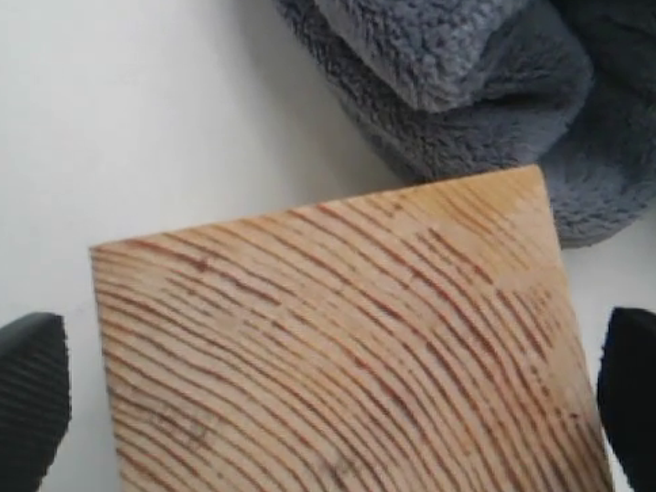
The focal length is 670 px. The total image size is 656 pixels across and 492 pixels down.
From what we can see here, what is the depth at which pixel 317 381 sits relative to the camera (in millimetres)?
110

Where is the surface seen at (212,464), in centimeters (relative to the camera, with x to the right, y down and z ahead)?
(-1.8, 3.4, 10.8)

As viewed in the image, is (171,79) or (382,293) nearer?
(382,293)

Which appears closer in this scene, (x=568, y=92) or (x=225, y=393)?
(x=225, y=393)

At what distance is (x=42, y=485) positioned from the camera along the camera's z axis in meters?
0.186

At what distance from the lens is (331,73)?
0.525 ft

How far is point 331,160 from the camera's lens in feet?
0.633

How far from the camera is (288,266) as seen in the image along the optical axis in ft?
0.364

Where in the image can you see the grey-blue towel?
(496,34)

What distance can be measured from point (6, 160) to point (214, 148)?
5.8 centimetres

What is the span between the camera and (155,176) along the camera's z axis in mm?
190

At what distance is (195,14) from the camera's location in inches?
7.52

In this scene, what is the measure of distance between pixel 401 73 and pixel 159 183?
9.0 cm

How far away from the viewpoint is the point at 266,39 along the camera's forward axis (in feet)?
0.631

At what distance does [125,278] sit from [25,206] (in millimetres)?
95

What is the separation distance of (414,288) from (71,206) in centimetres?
11.6

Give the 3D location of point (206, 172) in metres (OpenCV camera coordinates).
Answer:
(-0.035, -0.021, 0.191)

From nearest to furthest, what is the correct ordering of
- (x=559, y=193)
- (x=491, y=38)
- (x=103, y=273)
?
(x=103, y=273)
(x=491, y=38)
(x=559, y=193)
